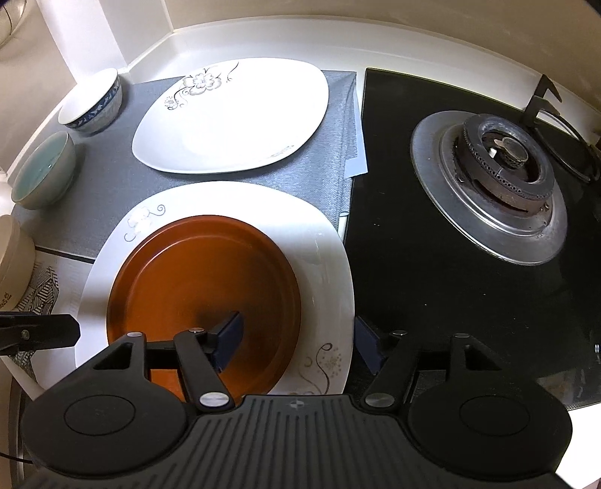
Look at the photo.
depth of the surface at (115, 55)
Measure in millimetres. Number only. Answer: 289
At what distance from the camera does the surface at (383, 346) appear? Measure in millimetres. Number only. Answer: 97
Of the surface at (357, 161) and the surface at (431, 301), which lies nearer to the camera? Answer: surface at (431, 301)
